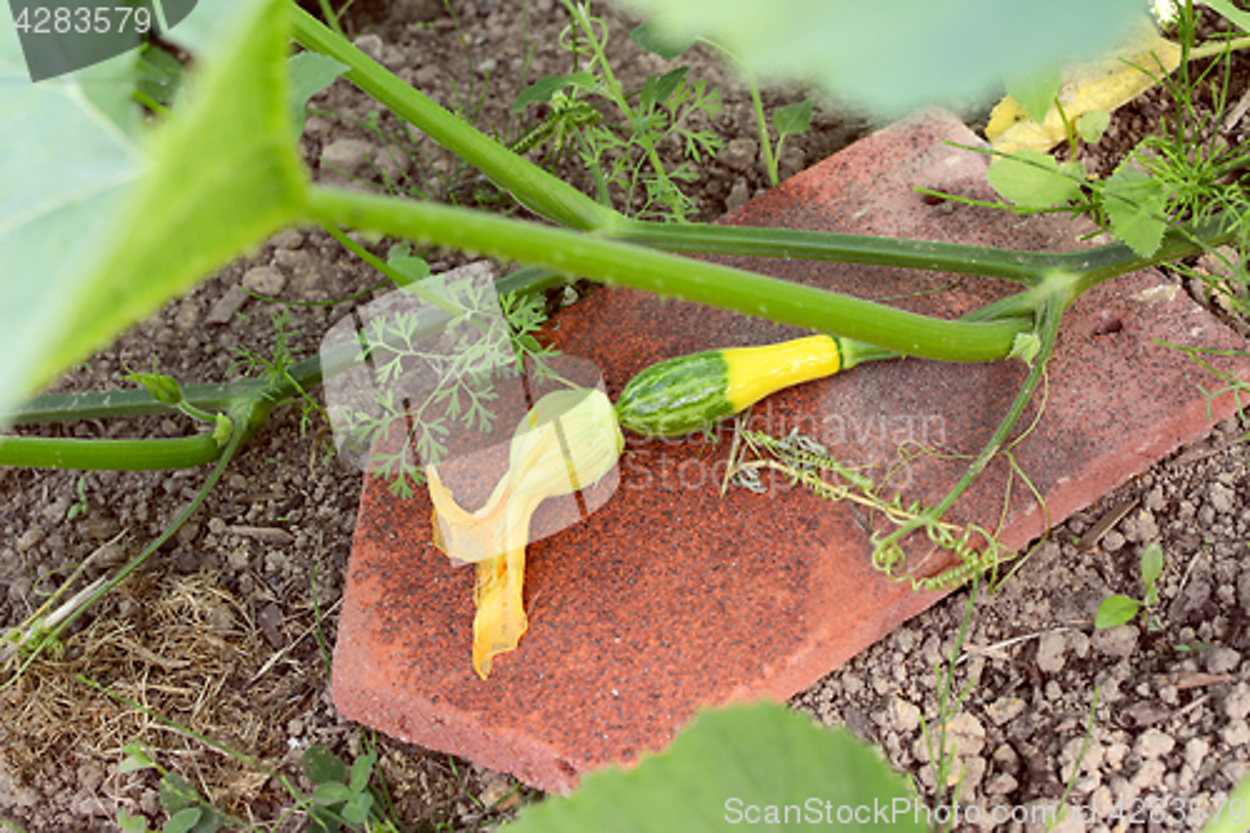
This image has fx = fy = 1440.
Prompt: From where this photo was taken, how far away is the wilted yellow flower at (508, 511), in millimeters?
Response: 436 mm

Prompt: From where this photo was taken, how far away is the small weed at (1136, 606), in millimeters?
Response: 436 mm

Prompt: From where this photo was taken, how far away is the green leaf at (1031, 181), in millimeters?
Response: 444 mm

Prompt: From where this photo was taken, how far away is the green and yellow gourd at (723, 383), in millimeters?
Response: 441 mm

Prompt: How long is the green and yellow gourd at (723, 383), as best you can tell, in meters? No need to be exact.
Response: 0.08 m

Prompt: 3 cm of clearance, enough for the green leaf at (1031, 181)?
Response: yes

